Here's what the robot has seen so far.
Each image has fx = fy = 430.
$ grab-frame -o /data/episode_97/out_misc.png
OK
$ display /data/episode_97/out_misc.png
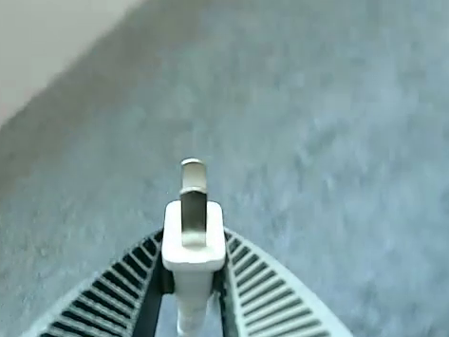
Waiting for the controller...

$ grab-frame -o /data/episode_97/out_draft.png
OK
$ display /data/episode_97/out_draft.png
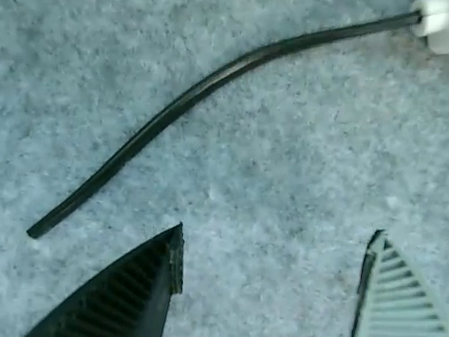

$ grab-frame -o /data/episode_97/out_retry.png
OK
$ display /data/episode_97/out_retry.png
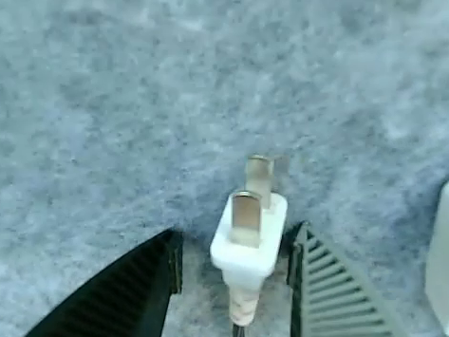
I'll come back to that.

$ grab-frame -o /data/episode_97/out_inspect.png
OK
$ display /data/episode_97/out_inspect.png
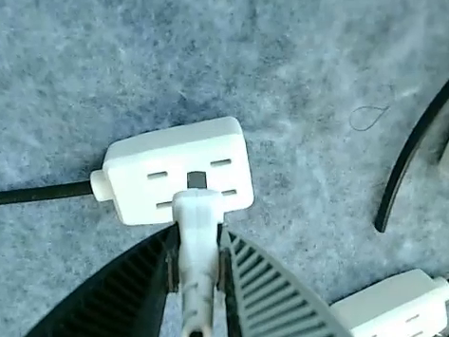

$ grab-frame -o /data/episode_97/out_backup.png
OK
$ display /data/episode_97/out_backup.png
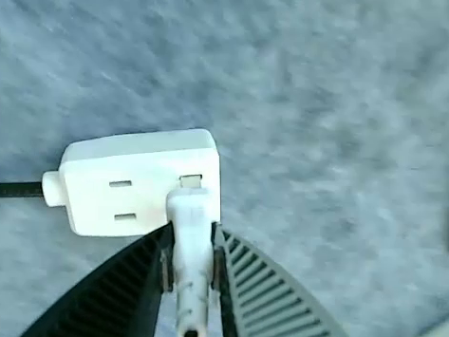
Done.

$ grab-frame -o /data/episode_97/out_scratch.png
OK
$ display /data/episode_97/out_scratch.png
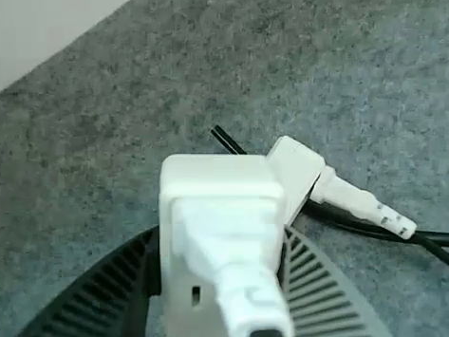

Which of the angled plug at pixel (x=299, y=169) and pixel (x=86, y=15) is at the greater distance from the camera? pixel (x=86, y=15)
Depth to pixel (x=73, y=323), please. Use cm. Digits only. 8.7
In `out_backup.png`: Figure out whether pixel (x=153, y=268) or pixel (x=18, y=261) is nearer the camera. pixel (x=153, y=268)
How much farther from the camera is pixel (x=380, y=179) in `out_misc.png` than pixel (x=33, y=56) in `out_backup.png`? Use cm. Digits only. 5.7
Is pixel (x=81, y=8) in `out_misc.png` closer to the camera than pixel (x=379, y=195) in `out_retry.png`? Nope.
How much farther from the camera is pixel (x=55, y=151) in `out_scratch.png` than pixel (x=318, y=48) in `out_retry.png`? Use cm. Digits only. 14.5
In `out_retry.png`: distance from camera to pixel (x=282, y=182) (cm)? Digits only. 12.4
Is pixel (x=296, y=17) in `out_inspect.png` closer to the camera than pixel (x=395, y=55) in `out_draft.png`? Nope.
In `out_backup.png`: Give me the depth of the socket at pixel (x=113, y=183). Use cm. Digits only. 15.3
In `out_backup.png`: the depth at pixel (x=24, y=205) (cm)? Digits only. 16.5
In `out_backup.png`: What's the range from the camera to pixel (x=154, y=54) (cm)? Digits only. 15.2
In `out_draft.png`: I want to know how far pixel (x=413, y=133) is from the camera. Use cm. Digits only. 14.0
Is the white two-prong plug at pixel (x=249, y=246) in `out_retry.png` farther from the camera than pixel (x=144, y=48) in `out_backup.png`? Nope.
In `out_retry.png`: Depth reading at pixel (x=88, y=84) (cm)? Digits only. 10.7
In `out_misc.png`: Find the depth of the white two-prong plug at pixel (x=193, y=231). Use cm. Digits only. 11.1
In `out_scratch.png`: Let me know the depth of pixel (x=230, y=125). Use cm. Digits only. 22.2
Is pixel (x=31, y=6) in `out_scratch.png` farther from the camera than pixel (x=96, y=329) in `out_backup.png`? Yep.
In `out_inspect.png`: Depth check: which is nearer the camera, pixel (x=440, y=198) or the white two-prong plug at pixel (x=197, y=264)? white two-prong plug at pixel (x=197, y=264)
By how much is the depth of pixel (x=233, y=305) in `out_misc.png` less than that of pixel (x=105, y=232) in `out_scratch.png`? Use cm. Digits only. 12.8
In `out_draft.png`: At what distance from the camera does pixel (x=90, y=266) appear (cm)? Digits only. 13.1
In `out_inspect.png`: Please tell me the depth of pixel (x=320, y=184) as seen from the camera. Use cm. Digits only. 20.9
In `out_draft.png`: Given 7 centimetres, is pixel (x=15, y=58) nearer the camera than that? Nope.
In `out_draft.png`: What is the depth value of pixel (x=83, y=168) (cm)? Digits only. 12.9
